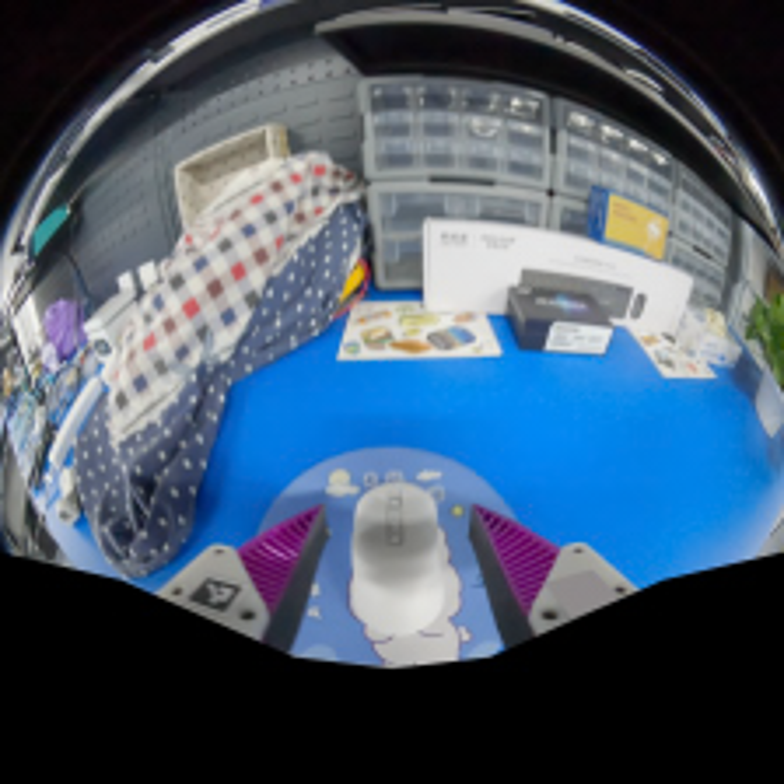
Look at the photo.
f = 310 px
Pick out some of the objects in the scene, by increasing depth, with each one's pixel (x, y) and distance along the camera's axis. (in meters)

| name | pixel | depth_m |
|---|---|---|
| blue mouse pad | [330, 628] | 0.164 |
| white computer mouse | [397, 575] | 0.172 |
| navy polka dot cloth | [155, 530] | 0.182 |
| checkered cloth | [218, 271] | 0.294 |
| black box | [540, 316] | 0.346 |
| clear plastic drawer cabinet | [568, 215] | 0.364 |
| white box | [470, 267] | 0.397 |
| clear plastic drawer cabinet | [397, 211] | 0.406 |
| sticker sheet | [376, 330] | 0.425 |
| woven basket | [201, 176] | 0.446 |

